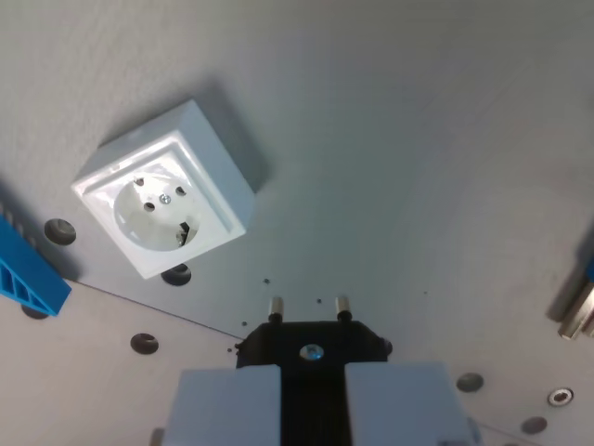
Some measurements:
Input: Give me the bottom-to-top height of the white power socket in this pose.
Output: 0.049 m
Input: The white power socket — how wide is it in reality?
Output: 0.071 m
